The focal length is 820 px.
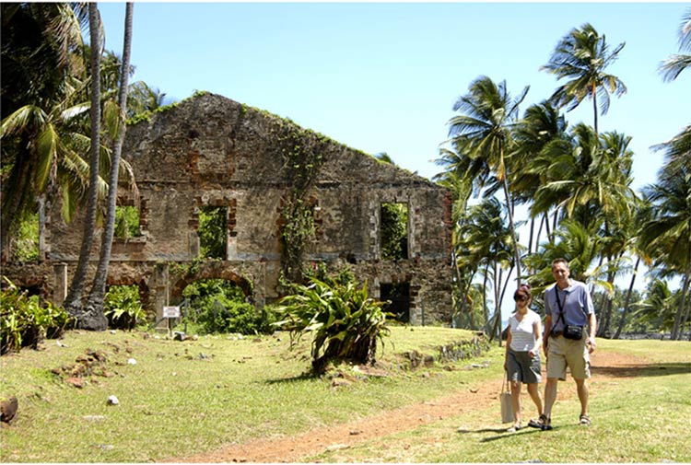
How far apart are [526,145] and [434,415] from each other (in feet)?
94.5

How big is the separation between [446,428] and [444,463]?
7.38ft

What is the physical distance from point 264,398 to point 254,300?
17127 millimetres

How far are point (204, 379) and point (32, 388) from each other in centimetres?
345

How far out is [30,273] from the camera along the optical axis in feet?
89.9

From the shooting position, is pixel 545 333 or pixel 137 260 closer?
pixel 545 333

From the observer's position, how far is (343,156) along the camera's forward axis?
1147 inches

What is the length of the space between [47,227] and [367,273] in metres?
11.0

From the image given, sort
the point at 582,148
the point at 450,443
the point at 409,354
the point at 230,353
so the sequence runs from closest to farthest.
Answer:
the point at 450,443 → the point at 409,354 → the point at 230,353 → the point at 582,148

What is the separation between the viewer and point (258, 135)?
29.2 m

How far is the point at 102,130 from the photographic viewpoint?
24219mm

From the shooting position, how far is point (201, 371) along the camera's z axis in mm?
14656

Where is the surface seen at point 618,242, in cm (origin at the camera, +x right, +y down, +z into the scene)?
(1191, 44, 3584)

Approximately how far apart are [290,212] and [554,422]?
20618 mm

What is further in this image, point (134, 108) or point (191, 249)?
point (134, 108)

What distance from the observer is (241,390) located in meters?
12.0

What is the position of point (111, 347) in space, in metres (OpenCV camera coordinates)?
(-4.47, 2.19, 15.66)

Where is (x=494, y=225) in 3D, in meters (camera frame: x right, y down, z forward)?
(7.47, -0.37, 41.25)

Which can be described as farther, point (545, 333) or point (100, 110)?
point (100, 110)

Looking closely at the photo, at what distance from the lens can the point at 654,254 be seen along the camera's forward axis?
117ft

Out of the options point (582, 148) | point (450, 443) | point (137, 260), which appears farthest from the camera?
point (582, 148)

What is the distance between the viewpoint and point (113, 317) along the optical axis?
2125 centimetres

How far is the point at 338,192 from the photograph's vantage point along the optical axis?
28.8 meters
